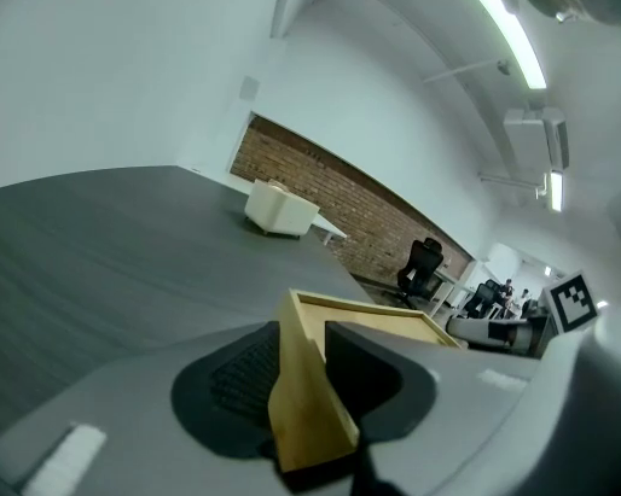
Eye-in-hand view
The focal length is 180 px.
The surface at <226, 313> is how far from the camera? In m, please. approximately 0.193 m
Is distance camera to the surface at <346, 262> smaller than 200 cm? no
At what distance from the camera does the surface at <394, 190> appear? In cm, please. approximately 218.0 cm
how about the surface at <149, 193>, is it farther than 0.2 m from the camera yes
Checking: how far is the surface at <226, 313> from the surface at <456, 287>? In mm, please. approximately 5395 mm
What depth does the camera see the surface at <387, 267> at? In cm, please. approximately 284.1 cm
